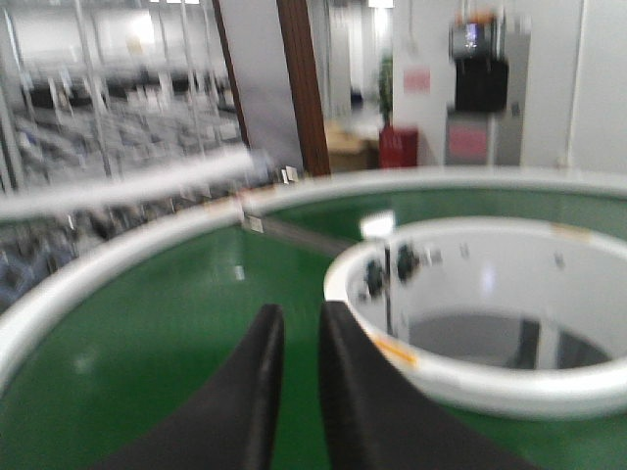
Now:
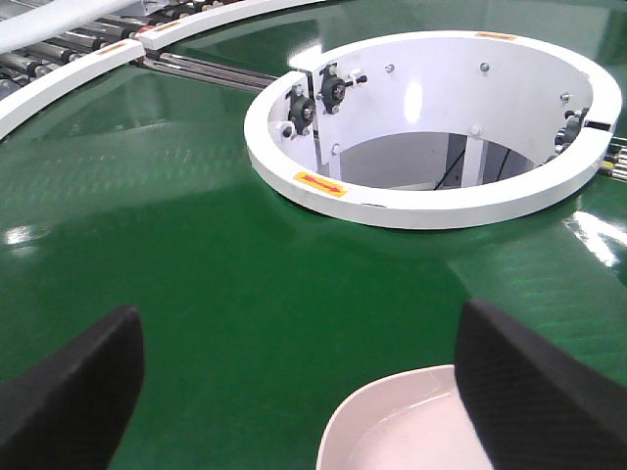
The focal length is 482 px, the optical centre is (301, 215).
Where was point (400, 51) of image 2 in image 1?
[476, 239]
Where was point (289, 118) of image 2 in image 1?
[365, 285]
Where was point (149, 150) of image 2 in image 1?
[236, 299]
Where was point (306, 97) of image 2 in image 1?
[382, 269]
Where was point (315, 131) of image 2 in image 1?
[388, 299]
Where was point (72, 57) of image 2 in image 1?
[180, 211]
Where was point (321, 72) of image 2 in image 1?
[399, 250]
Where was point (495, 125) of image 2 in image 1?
[570, 316]
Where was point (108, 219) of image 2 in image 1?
[193, 359]
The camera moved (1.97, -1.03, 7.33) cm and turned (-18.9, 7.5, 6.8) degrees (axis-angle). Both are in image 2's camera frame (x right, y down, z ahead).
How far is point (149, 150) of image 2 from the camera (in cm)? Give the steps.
Match in image 1: (236, 299)
Lens distortion: small
Corrected for the turn = (236, 299) rotated by (18.9, -7.5, -6.8) degrees = (171, 150)
Shift in x = 171 - 149 = 22 px
Pixels from centre = 171 - 301 = -130 px
Depth = (focal length · move right - pixels from centre · move ahead) / shift = (482 · 1.97 - (-130) · 7.33) / 22 = (949.54 - (-952.9)) / 22 = 1902.44 / 22 = 86.5 cm
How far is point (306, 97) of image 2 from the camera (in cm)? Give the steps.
Match in image 1: (382, 269)
Lens distortion: small
Corrected for the turn = (382, 269) rotated by (18.9, -7.5, -6.8) degrees = (315, 102)
Shift in x = 315 - 306 = 9 px, too small to triangulate
Depth by eye ≈ 96.1 cm
